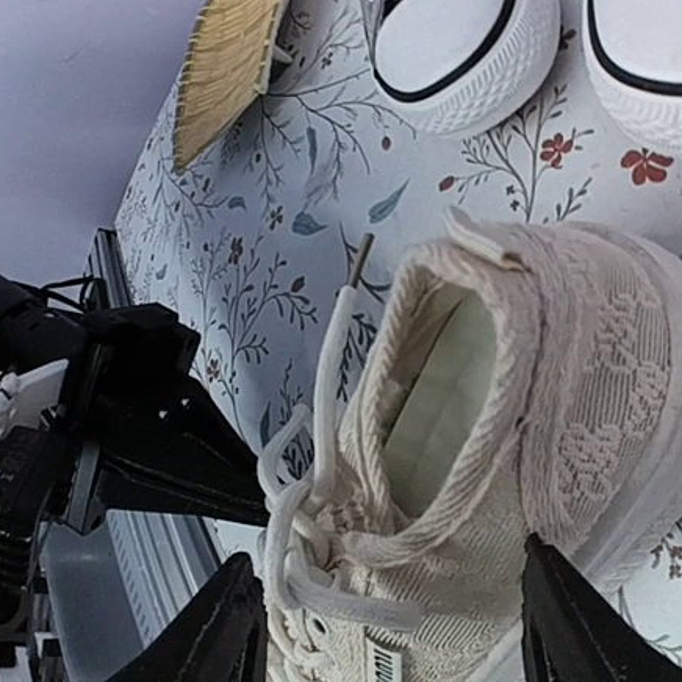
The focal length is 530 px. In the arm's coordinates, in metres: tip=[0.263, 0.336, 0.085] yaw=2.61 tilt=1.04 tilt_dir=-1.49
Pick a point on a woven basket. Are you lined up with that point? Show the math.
Woven basket: pixel (229, 60)
Spot straight below the gripper: (412, 572)
Offset right in the image ≈ -0.235 m
Offset up in the image ≈ 0.348 m
Image right, in the arm's axes = (cos(yaw), sin(yaw)) = (cos(2.61), sin(2.61)) = (-0.862, 0.507)
Image up, in the arm's axes = (-sin(yaw), cos(yaw)) = (-0.507, -0.862)
Move = offset right × image right + offset up × image up = -0.235 × (-0.862, 0.507) + 0.348 × (-0.507, -0.862) = (0.026, -0.419) m
Goal = tip + move = (0.263, 0.336) + (0.026, -0.419) = (0.289, -0.083) m
Distance to move = √(0.026² + (-0.419)²) = 0.420 m
Lined up (within 0.02 m)? 0.420 ≥ 0.02, so no
